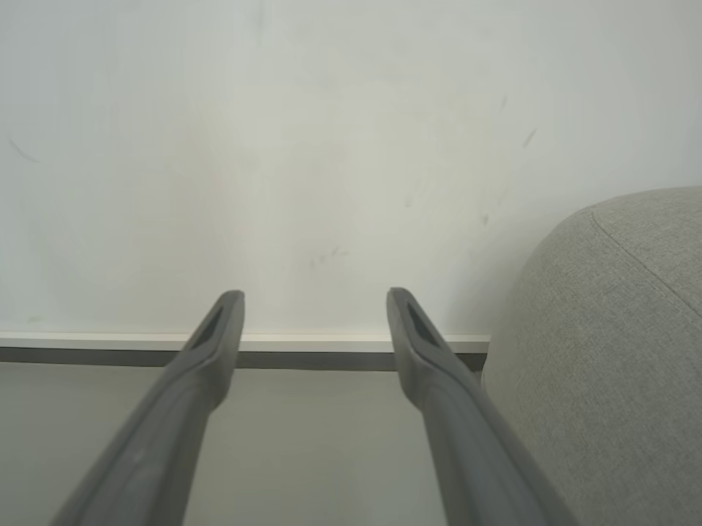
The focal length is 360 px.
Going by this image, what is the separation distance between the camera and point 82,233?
445mm

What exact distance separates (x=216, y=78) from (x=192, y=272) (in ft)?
0.82

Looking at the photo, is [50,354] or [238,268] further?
[50,354]

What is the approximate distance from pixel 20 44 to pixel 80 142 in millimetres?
106

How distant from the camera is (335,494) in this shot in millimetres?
410

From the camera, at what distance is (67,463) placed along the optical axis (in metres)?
0.45

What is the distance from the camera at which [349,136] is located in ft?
1.21

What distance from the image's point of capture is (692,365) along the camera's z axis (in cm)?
17.1

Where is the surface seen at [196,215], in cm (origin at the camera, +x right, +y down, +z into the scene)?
(-18.8, -5.8, 42.6)

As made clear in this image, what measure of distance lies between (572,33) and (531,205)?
161mm

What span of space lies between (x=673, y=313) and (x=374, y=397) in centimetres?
38.7

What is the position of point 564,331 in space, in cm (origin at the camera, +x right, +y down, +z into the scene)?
(14.5, 4.7, 25.4)

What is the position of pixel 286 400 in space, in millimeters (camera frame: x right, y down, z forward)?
(-94, 201, 521)

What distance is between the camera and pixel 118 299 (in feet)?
1.66

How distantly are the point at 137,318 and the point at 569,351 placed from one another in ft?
1.79

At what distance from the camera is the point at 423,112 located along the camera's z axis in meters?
0.35

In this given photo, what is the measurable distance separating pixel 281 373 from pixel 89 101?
435mm

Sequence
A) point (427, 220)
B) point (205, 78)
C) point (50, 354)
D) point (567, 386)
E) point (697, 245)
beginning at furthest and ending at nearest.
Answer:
point (50, 354) > point (427, 220) > point (205, 78) > point (567, 386) > point (697, 245)

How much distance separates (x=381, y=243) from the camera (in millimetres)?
436

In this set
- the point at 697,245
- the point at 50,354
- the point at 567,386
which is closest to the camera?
the point at 697,245

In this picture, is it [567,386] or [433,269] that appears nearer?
[567,386]

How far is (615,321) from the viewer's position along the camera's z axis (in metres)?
0.22

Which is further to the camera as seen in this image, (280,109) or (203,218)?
(203,218)
